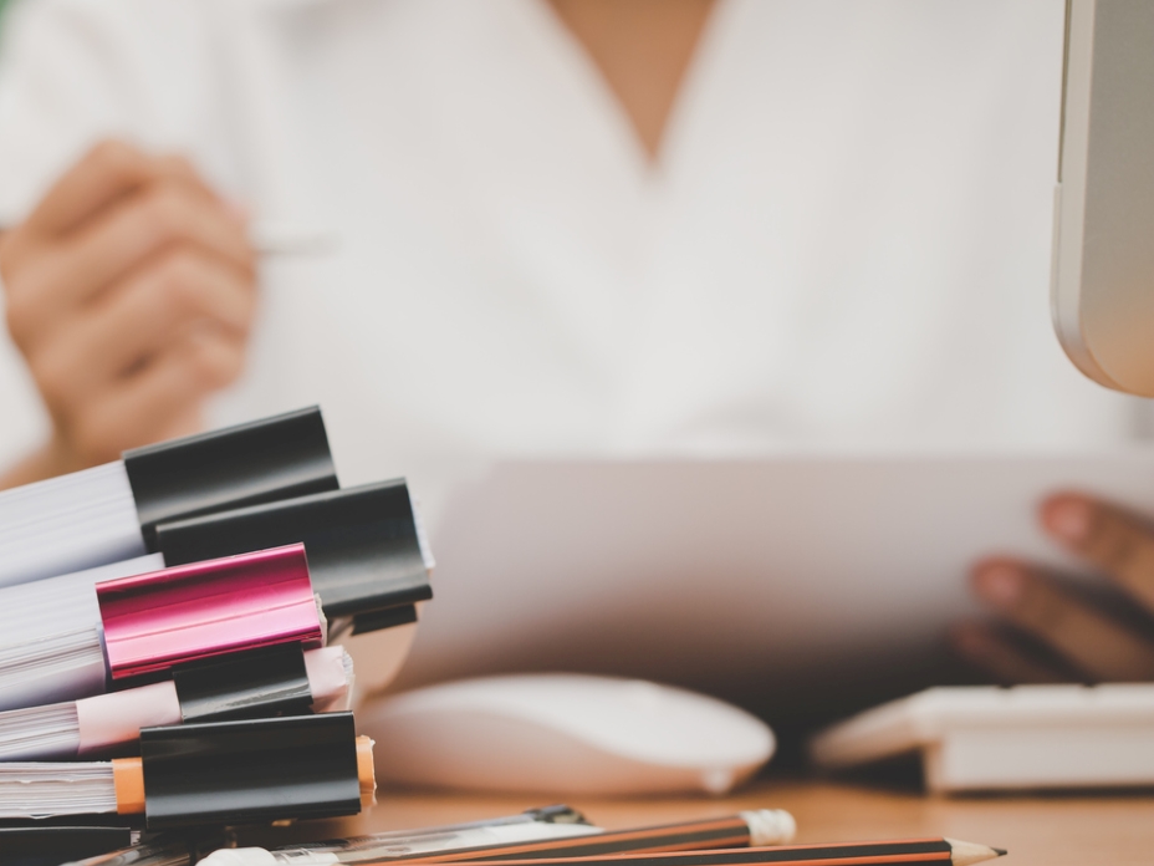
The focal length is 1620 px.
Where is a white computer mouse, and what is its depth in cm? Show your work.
Position in the image: (565, 738)
Opposite edges: (358, 726), (774, 744)
Apparent size = √((774 − 358)² + (744 − 726)²) = 416 px
Physical size ≈ 11.4 cm
Distance from the camera = focal length × physical size ÷ apparent size = 1620 × 11.4 ÷ 416 = 44.4 cm
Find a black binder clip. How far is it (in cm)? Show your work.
Position in the image: (332, 543)
Opposite edges: (147, 524), (422, 558)
Apparent size = √((422 − 147)² + (558 − 524)²) = 277 px
Physical size ≈ 5.5 cm
Distance from the camera = focal length × physical size ÷ apparent size = 1620 × 5.5 ÷ 277 = 32.2 cm
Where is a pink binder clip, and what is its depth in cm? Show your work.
Position in the image: (208, 610)
Opposite edges: (103, 631), (312, 589)
Apparent size = √((312 − 103)² + (631 − 589)²) = 213 px
Physical size ≈ 4.1 cm
Distance from the camera = focal length × physical size ÷ apparent size = 1620 × 4.1 ÷ 213 = 31.2 cm
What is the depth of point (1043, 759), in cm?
44.0
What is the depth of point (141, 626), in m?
0.312
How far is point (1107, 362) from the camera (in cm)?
32.8
